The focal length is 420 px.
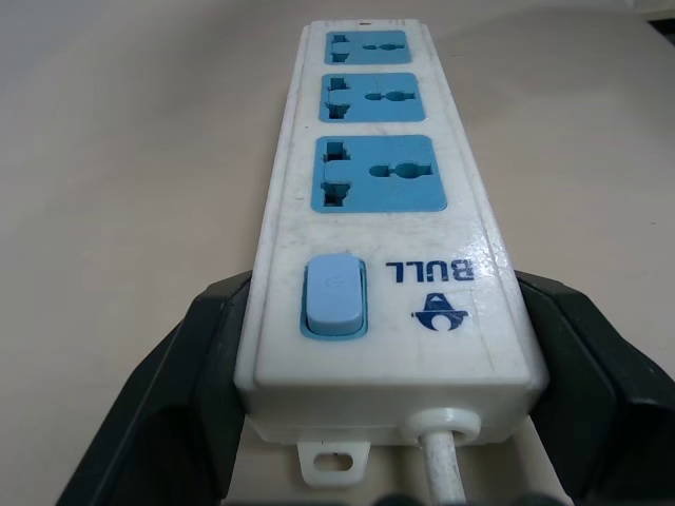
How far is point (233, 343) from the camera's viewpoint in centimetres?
7.4

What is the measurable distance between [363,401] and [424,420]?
0.012 m

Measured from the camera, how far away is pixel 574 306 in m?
0.072

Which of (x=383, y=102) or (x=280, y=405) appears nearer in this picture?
(x=280, y=405)

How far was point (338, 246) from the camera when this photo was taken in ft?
0.291

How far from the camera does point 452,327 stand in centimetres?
7.5

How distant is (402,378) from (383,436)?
0.021m

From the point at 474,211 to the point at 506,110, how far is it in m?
0.107

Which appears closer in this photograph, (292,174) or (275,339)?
(275,339)

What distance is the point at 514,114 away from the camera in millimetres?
177

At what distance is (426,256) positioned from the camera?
0.086 m

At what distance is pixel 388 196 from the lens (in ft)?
0.326

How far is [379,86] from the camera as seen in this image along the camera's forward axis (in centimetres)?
13.4

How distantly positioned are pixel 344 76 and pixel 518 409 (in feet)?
0.378

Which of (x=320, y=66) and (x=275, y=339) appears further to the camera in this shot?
(x=320, y=66)

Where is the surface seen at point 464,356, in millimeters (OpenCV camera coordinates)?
(22, 18, 72)

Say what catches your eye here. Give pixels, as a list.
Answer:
- thin white cord (440, 465)

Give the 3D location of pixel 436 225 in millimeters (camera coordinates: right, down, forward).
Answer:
(22, -7, 93)
